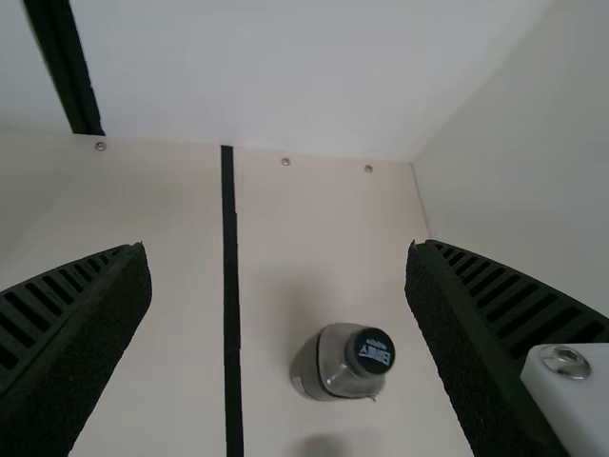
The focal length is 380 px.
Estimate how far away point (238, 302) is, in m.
0.46
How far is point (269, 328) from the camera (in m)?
0.45
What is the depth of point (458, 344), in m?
0.08
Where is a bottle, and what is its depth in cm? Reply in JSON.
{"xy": [343, 362], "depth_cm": 31.5}
